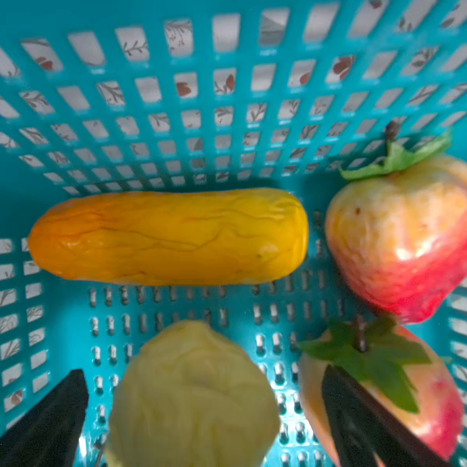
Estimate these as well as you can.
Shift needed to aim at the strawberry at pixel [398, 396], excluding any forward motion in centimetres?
Move the gripper 6.9 centimetres to the right and 0.2 centimetres down.
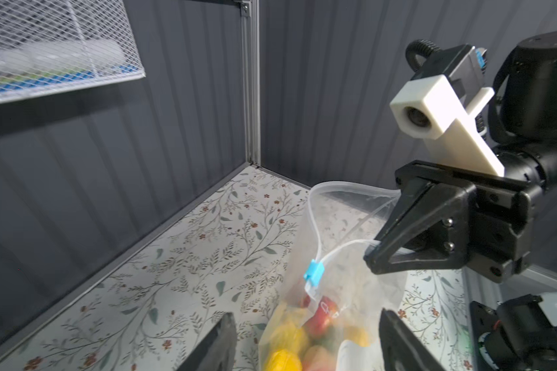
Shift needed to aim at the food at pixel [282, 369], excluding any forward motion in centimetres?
Move the gripper 3.1 centimetres to the left and 22.0 centimetres down.
